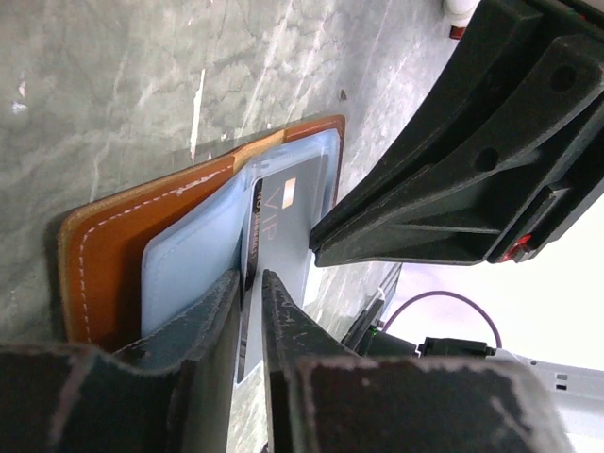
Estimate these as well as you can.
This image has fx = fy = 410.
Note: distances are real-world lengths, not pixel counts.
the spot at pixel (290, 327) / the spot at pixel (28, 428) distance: 0.064 metres
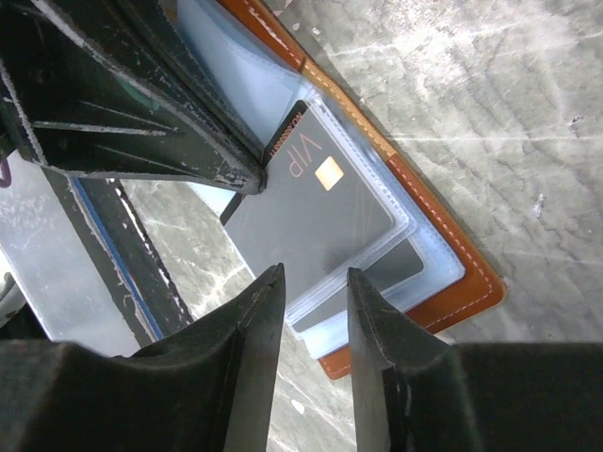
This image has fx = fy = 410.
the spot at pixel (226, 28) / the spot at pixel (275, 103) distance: 0.033 metres
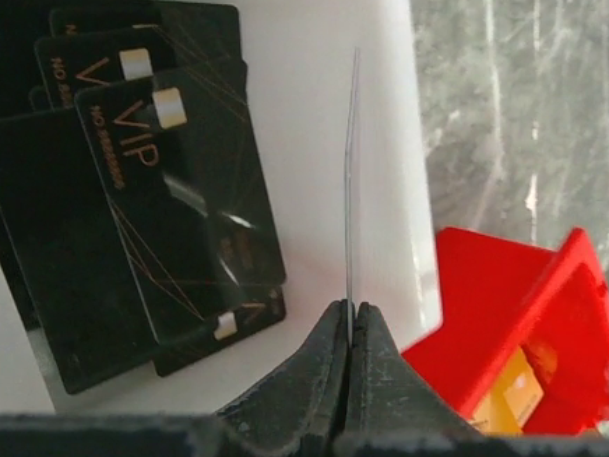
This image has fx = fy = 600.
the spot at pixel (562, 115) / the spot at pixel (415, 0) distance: 0.132 metres
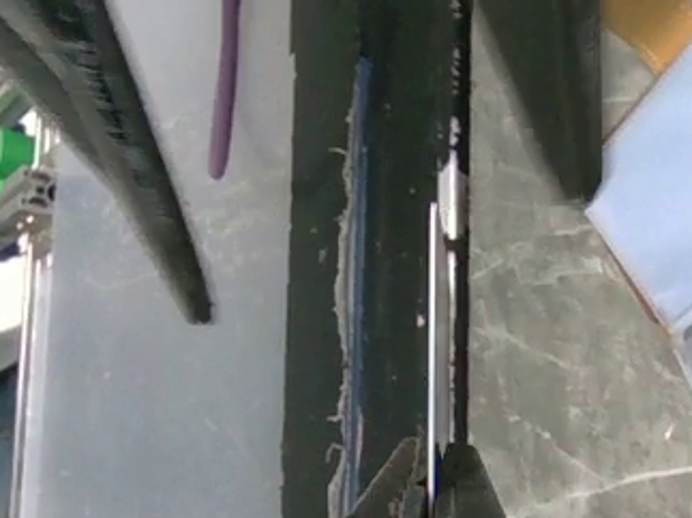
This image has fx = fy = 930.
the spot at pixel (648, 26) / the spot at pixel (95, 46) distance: 0.195 metres
